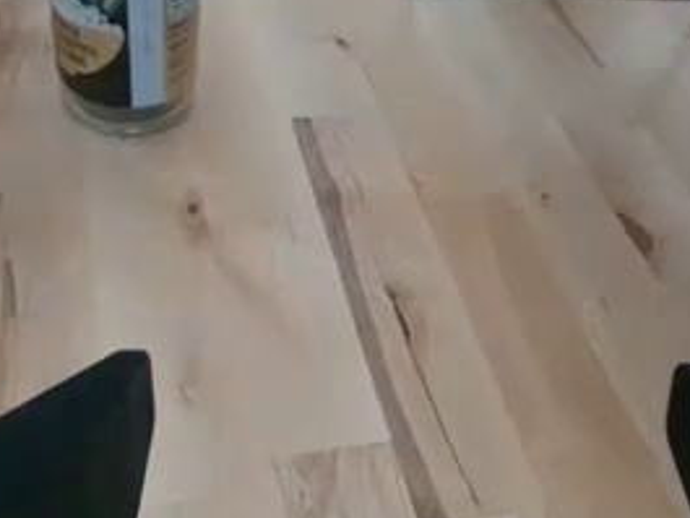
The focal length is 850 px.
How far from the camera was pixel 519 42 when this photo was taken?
45.6 cm

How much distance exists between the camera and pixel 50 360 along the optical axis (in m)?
0.28

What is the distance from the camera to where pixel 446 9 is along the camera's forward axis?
467 mm

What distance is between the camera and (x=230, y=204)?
0.34 meters

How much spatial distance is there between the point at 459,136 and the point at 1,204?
202mm

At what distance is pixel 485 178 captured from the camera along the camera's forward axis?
0.38 meters

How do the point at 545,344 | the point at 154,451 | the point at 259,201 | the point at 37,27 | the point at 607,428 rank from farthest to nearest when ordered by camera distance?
the point at 37,27 > the point at 259,201 > the point at 545,344 > the point at 607,428 > the point at 154,451

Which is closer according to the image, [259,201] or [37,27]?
[259,201]

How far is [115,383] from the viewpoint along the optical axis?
0.10 meters

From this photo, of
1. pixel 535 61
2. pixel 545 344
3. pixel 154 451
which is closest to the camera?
pixel 154 451

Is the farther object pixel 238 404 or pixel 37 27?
pixel 37 27

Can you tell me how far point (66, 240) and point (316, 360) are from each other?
104mm

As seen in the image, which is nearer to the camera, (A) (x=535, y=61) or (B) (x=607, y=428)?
(B) (x=607, y=428)

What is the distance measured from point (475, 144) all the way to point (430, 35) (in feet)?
0.29

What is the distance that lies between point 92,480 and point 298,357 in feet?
0.69

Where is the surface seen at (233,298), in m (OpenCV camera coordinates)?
(-0.041, 0.014, 0.309)

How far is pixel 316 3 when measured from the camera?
1.476 ft

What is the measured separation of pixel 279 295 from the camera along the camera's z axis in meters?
0.31

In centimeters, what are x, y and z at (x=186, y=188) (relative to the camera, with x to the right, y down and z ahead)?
(-6.5, -2.9, 34.3)

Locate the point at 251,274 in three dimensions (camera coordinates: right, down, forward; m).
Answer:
(-0.035, 0.006, 0.318)

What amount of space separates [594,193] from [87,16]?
228 mm

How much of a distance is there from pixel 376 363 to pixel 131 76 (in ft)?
0.48

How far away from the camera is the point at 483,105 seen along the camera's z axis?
41.2cm
